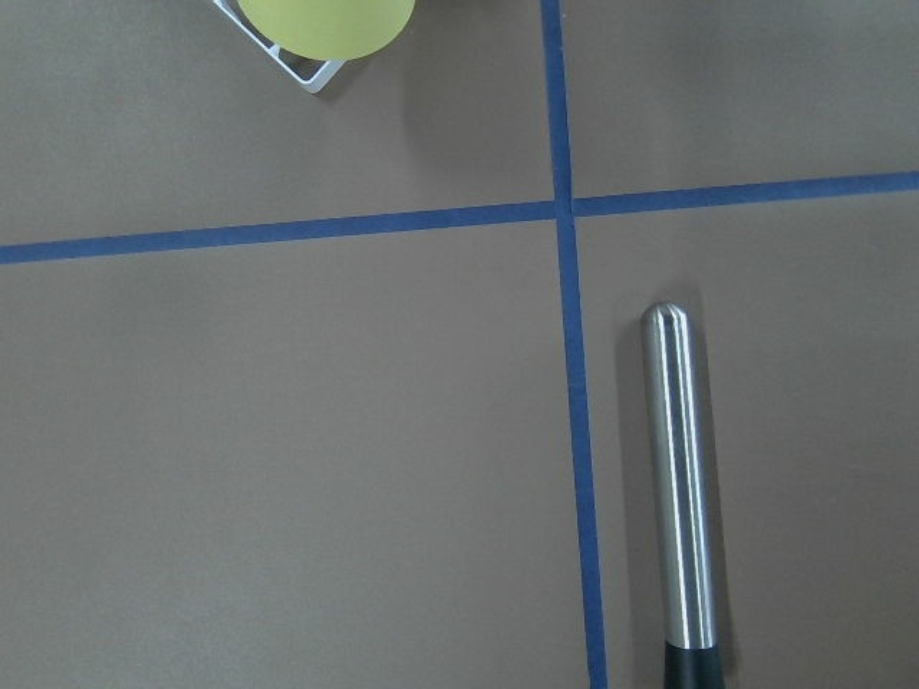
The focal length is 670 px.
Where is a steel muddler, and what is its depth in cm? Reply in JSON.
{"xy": [678, 475], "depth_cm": 34.1}
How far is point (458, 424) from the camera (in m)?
0.360
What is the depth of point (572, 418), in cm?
35.7
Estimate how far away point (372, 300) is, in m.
0.360
